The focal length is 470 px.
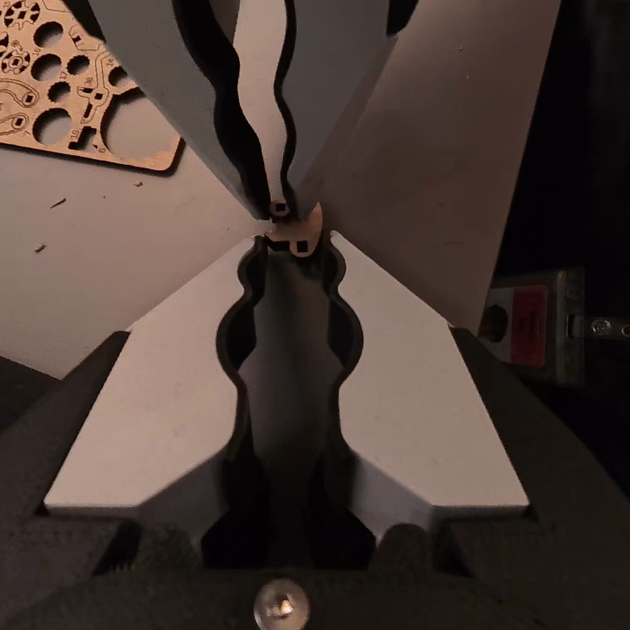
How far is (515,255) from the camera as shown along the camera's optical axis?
1.049 ft

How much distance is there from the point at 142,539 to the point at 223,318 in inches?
1.83

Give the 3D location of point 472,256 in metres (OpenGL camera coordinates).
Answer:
(0.049, 0.019, -0.148)

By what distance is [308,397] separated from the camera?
144 millimetres

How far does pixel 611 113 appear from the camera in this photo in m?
0.28

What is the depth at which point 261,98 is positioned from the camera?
0.17m

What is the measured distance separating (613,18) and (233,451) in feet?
1.18

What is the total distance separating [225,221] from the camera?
0.520 ft

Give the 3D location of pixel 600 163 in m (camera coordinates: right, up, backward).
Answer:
(0.172, 0.093, -0.286)

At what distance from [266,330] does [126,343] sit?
62mm

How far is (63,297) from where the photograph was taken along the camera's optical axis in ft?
0.52

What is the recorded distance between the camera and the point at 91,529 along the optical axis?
6.2 cm

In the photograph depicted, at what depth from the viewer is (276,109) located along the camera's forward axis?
166 mm

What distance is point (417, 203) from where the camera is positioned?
15.4cm

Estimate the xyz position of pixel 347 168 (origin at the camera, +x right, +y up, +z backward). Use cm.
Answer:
(1.1, 5.1, -15.9)
